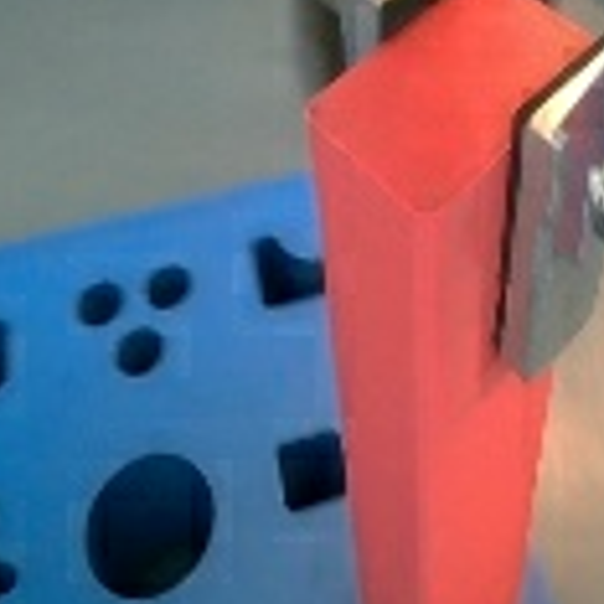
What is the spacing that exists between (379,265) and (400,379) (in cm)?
1.7

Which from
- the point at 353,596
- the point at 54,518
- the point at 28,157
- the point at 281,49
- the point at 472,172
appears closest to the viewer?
the point at 472,172

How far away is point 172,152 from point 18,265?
129 millimetres

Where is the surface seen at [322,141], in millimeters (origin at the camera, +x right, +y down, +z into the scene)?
(3, -17, 122)

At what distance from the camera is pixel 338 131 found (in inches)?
4.72

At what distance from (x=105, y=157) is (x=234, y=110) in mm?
71

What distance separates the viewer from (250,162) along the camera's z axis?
44.5 cm

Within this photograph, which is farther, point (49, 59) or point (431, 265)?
point (49, 59)

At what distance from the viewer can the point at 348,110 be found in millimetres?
121

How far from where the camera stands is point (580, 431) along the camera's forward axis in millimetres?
337

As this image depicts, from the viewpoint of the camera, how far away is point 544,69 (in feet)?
0.394

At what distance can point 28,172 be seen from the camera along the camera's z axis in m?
0.454

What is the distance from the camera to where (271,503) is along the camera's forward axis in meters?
0.274

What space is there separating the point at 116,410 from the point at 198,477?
0.037 m

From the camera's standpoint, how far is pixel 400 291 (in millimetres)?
122

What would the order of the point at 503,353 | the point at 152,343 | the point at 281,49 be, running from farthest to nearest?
the point at 281,49
the point at 152,343
the point at 503,353

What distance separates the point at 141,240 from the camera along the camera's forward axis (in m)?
0.346

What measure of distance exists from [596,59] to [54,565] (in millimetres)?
219

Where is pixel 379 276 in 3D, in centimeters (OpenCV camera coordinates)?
(1.2, -0.3, 12.4)

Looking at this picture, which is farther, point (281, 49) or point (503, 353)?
point (281, 49)

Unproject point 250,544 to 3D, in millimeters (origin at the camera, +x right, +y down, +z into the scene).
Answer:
(-17, 60, 267)

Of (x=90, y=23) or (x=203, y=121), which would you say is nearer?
(x=203, y=121)

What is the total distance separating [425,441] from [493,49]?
0.049 meters
